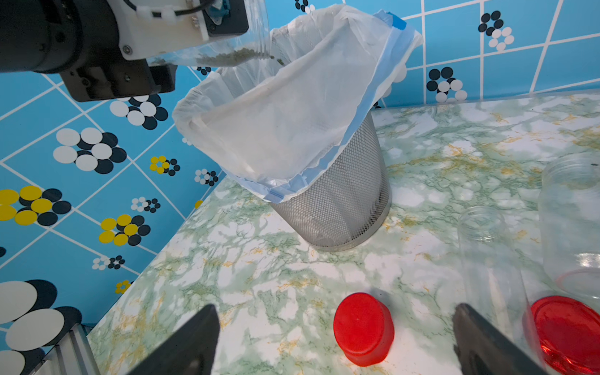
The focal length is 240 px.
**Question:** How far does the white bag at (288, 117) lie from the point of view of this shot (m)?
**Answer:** 0.218

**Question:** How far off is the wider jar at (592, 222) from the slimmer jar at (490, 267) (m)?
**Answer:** 0.125

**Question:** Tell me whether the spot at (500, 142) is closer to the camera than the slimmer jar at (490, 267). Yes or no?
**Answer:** no

